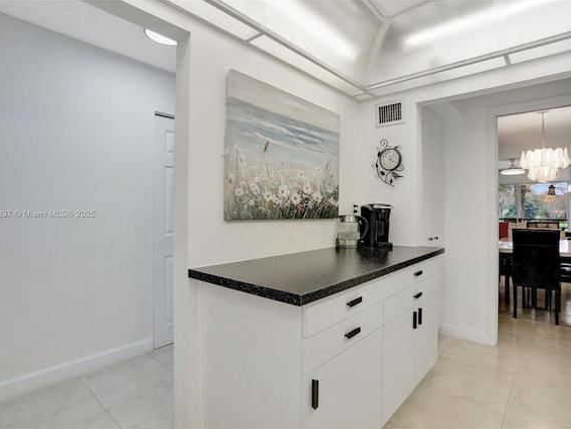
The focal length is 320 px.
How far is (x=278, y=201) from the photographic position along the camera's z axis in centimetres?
207

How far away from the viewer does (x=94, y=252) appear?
2.47m

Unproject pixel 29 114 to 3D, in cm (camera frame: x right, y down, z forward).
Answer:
(-168, -66, 215)

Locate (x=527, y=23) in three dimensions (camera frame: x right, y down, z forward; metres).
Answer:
(1.47, -1.16, 1.95)

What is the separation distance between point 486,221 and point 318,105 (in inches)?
76.7

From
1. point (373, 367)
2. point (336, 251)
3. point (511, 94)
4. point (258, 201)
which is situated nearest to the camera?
point (373, 367)

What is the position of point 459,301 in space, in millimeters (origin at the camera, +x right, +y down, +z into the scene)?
(1708, 848, 3156)

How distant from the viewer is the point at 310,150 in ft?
7.49

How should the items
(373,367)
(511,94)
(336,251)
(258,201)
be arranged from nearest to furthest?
(373,367)
(258,201)
(336,251)
(511,94)

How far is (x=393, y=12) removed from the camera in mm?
2175

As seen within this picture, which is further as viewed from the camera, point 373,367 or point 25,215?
point 25,215

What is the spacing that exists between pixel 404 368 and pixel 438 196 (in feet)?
5.97

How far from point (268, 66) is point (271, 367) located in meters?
1.70

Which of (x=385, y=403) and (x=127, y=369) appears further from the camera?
(x=127, y=369)

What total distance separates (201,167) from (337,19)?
54.0 inches

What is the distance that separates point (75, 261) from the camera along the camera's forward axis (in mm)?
2369

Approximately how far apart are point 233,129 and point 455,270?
2.63 metres

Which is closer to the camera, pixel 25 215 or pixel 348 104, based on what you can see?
pixel 25 215

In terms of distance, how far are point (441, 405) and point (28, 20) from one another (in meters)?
3.63

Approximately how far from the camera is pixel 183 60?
1652 millimetres

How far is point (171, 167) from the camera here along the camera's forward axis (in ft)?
9.70

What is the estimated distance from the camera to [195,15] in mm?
1595

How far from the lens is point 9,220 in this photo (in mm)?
2085
